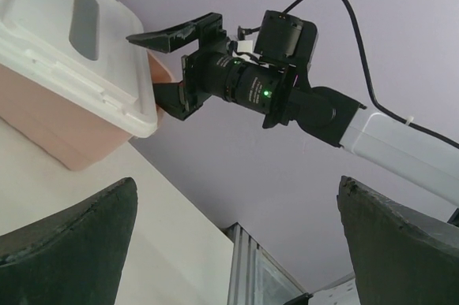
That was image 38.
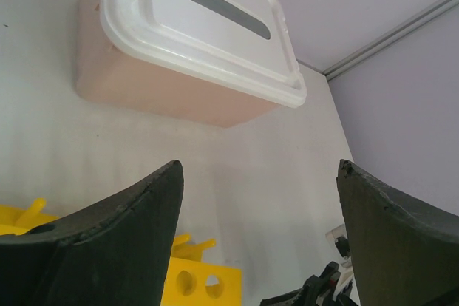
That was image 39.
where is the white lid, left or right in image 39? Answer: Left
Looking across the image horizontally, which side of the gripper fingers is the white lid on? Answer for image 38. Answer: Left
